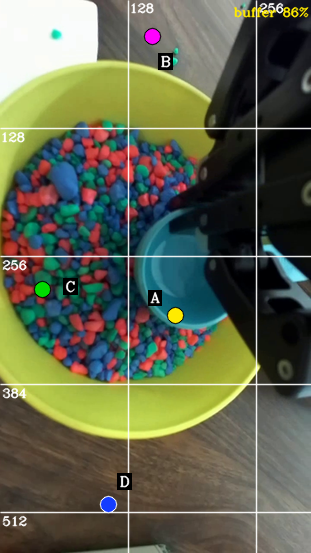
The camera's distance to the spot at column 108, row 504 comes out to 196 mm.
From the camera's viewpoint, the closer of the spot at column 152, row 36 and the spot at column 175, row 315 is the spot at column 175, row 315.
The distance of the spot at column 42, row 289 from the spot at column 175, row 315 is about 67 mm.
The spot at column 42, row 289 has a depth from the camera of 152 mm.
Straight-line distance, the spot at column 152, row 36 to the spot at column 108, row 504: 324 mm.
